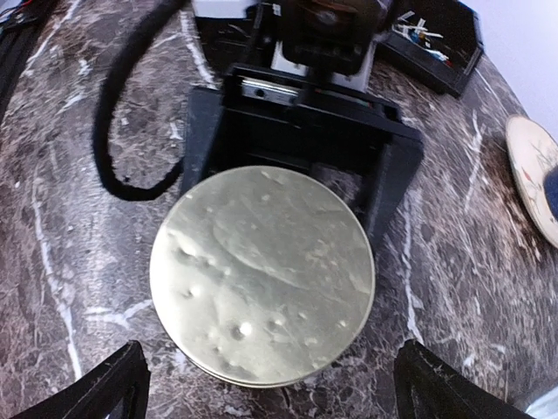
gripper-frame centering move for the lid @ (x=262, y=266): left by 0.3cm / up by 2.5cm
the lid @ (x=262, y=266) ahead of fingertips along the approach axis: 2.2cm
